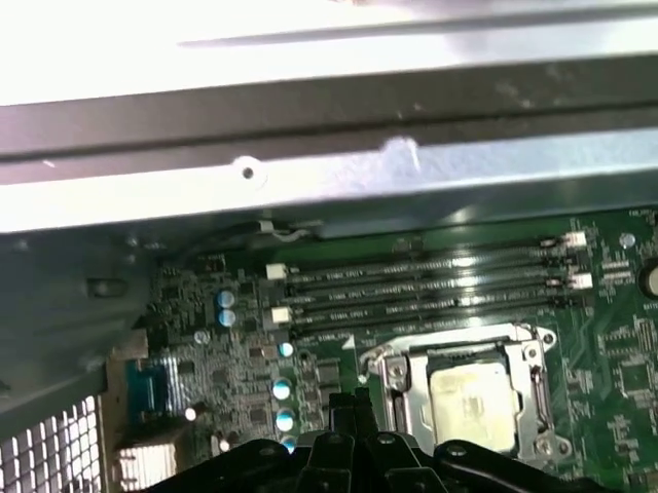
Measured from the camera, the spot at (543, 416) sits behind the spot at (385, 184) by fourteen centimetres.
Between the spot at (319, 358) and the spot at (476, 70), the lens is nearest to the spot at (476, 70).
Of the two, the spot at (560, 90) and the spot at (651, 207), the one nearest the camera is the spot at (560, 90).
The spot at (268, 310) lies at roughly twenty centimetres from the camera.
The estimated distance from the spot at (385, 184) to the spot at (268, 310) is fifteen centimetres.
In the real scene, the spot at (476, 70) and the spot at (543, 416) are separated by twenty centimetres, point to point.
